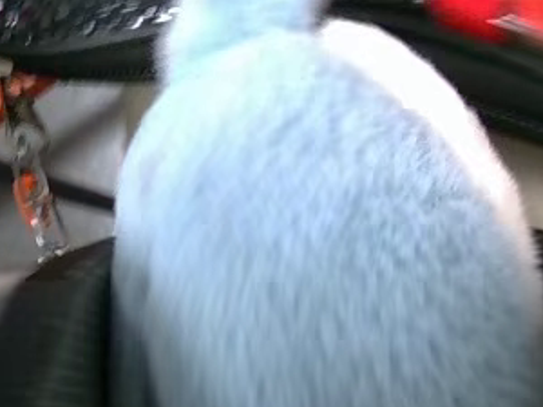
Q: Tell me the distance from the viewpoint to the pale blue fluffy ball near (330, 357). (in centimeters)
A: 7.6 cm
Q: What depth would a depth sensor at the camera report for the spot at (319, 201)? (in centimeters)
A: 7.9 cm
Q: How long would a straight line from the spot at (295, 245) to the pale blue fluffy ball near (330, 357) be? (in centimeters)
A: 1.2 cm
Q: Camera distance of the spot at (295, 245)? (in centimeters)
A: 7.8 cm
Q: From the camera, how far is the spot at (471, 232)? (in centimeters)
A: 8.0 cm
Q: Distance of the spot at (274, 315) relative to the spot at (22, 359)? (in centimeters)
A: 2.6 cm
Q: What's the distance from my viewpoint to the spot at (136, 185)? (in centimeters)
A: 8.8 cm
